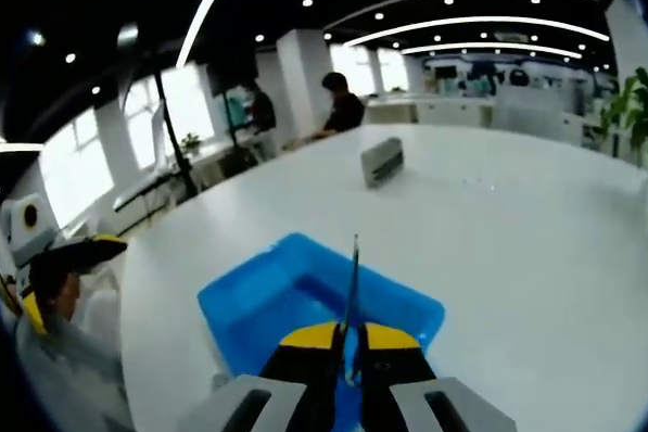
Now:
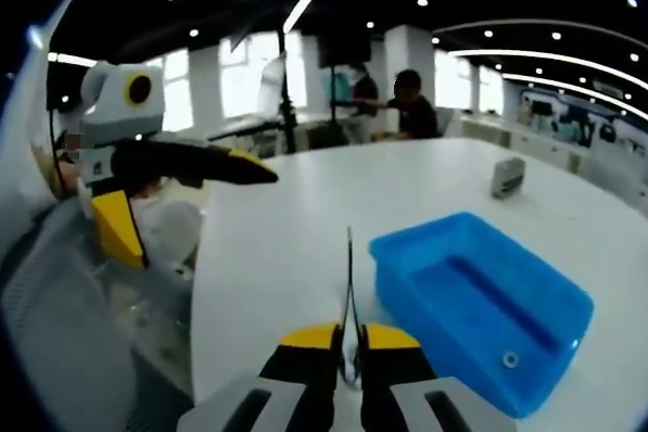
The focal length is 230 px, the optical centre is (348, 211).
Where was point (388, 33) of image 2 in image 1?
[279, 41]
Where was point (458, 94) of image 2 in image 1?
[360, 82]
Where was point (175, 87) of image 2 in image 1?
[90, 149]
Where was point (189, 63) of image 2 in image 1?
[97, 122]
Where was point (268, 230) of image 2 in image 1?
[163, 289]
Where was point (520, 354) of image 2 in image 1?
hidden
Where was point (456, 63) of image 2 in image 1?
[353, 52]
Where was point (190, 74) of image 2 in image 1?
[100, 133]
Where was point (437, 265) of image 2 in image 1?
[286, 289]
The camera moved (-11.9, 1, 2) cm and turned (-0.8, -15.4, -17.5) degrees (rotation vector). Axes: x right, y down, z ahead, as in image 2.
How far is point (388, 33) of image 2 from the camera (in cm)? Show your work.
Match in image 1: (279, 41)
Lens distortion: too large to triangulate
Depth ≈ 317.9 cm
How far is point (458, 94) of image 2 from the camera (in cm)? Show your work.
Match in image 1: (360, 82)
Lens distortion: too large to triangulate
Depth ≈ 440.4 cm
